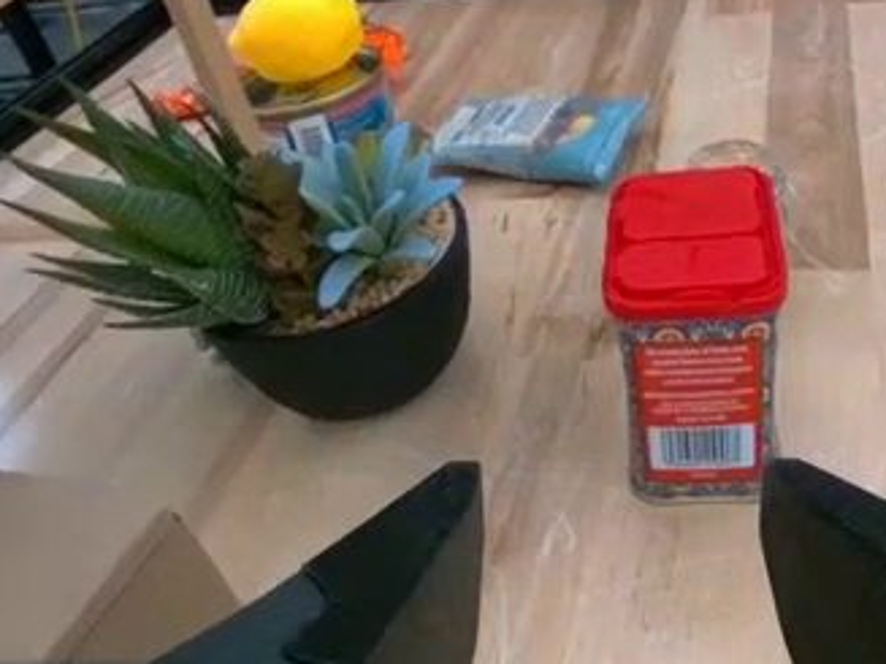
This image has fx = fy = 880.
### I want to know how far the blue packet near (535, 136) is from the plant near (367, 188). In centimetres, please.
Roughly 18.0 cm.

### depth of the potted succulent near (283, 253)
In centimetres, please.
Roughly 26.9 cm.

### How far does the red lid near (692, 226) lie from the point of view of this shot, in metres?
Roughly 0.245 m.

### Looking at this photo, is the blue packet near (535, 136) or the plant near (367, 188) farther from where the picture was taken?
The blue packet.

